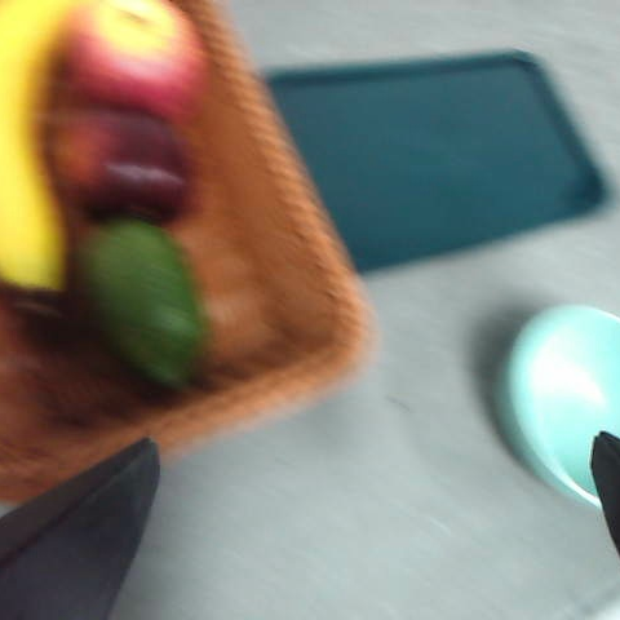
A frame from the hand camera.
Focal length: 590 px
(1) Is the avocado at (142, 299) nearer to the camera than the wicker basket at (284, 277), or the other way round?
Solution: The avocado.
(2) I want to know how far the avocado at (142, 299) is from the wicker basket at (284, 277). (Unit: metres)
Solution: 0.086 m.
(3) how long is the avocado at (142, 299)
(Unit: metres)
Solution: 0.091 m.
